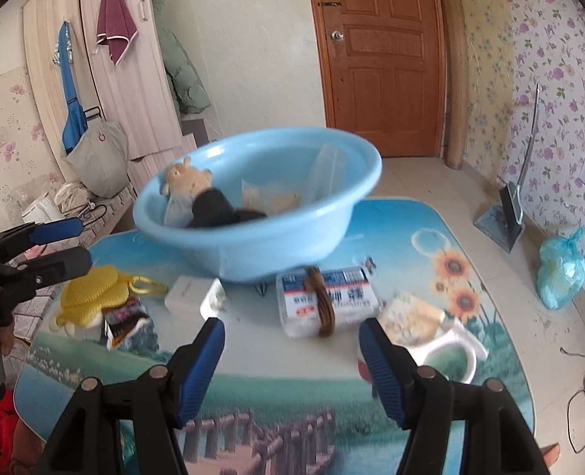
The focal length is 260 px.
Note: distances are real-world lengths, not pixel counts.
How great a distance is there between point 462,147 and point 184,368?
6.357 ft

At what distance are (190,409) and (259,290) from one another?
0.570 ft

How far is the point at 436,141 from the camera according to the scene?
1598 mm

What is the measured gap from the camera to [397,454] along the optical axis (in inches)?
4.19

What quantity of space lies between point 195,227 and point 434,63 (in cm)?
187.9

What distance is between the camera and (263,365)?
0.176 meters

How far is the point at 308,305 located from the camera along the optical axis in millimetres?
179

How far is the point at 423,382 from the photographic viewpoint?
0.064 meters

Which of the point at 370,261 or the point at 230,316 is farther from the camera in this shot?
the point at 370,261

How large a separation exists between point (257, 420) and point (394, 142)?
1.842 m

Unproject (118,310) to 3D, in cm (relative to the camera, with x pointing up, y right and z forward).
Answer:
(-6.7, -16.7, 19.4)

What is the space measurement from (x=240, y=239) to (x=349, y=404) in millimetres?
132

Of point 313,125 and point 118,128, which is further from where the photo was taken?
point 313,125

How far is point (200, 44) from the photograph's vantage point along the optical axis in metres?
1.125

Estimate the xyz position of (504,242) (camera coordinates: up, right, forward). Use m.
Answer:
(-0.001, 1.016, 0.910)

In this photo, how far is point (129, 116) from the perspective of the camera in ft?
2.511

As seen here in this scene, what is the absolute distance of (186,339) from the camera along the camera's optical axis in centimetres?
19.9

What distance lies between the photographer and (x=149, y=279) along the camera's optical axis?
0.270 m

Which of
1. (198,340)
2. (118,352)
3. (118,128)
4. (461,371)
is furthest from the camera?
(118,128)

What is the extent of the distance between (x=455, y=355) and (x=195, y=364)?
18.5 centimetres

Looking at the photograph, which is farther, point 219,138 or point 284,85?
point 219,138

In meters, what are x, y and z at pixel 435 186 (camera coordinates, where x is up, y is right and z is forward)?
(0.327, 0.874, 1.363)

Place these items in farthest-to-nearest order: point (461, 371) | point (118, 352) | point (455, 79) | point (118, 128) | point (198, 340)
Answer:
point (455, 79)
point (118, 128)
point (118, 352)
point (461, 371)
point (198, 340)
